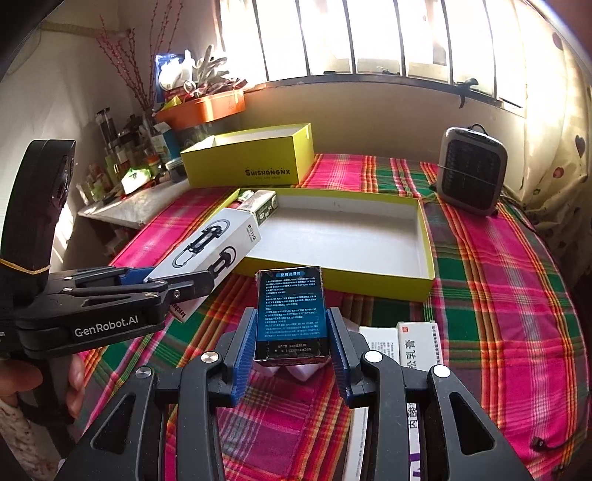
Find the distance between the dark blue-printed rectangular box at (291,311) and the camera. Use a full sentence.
The depth of the dark blue-printed rectangular box at (291,311) is 4.6 in.
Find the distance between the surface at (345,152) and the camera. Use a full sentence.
The depth of the surface at (345,152) is 24.7 in.
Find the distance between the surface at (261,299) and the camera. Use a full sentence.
The depth of the surface at (261,299) is 4.8 in.
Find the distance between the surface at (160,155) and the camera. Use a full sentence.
The depth of the surface at (160,155) is 24.4 in.
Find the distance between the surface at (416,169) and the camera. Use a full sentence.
The depth of the surface at (416,169) is 17.2 in.
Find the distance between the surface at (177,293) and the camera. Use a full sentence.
The depth of the surface at (177,293) is 5.1 in.
